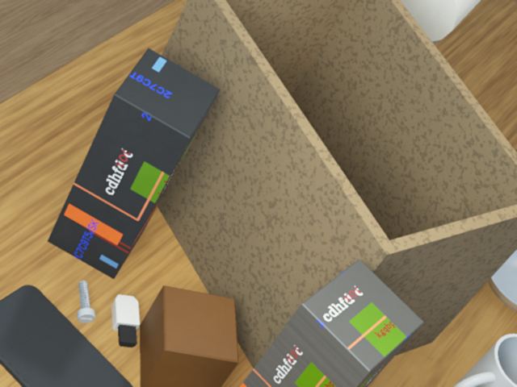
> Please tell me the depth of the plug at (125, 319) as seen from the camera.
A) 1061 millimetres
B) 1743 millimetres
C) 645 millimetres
A)
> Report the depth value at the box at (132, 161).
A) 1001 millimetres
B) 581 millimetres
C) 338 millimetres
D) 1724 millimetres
A)
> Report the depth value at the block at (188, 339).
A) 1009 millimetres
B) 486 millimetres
A)
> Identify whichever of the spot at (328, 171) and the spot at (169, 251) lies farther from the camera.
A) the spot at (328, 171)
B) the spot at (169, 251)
B)
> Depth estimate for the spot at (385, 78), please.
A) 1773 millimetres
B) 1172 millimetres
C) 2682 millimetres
B)
